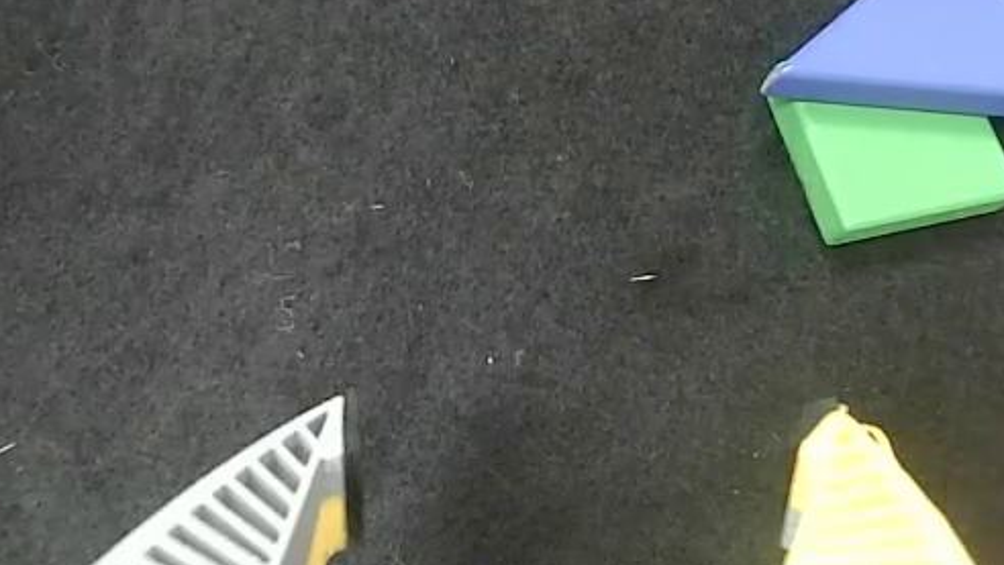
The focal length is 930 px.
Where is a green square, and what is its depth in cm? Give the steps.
Position in the image: (898, 166)
Endpoints: (796, 174), (995, 130)
Size in the image = √((995 − 796)² + (174 − 130)²) = 204 px
Real size ≈ 3.6 cm
Depth = focal length × real size ÷ size in the image = 930 × 3.6 ÷ 204 = 16.4 cm
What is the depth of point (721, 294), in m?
0.17
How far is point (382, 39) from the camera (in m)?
0.18
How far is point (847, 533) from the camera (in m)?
0.10
